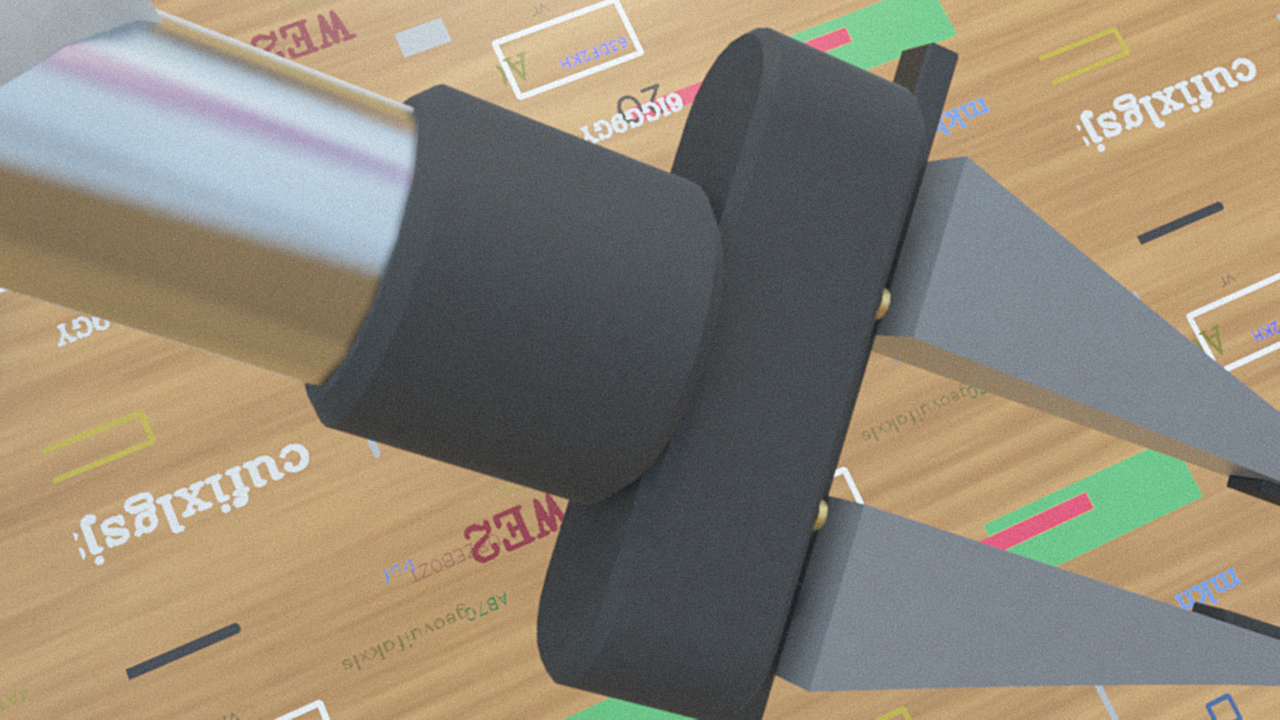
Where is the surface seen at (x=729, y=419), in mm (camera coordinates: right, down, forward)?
(13, 9, 237)

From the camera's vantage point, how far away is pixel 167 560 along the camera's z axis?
0.537 metres

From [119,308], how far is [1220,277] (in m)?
0.494

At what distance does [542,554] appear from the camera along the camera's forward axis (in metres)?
0.553

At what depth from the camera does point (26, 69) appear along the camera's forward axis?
194mm

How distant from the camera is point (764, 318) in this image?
0.238 m

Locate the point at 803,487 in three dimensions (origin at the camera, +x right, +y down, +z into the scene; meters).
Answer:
(0.024, 0.019, 0.242)

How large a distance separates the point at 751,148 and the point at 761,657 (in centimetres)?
7.5

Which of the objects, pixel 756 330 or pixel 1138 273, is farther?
pixel 1138 273

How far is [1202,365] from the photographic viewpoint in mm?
274

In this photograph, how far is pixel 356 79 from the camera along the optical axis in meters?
0.590

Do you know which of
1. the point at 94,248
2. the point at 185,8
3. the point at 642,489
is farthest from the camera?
the point at 185,8

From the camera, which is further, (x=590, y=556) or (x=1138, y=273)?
(x=1138, y=273)

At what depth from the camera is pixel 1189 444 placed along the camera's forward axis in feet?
0.898

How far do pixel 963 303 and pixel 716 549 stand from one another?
0.182 feet

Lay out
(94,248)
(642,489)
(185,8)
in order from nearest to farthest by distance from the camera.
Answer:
1. (94,248)
2. (642,489)
3. (185,8)

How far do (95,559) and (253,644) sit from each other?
2.34 inches

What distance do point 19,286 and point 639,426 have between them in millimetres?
83

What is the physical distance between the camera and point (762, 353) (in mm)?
238

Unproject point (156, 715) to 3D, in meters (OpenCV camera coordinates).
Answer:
(-0.157, 0.115, 0.524)

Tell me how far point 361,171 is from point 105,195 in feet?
0.105

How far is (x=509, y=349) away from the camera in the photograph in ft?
0.701
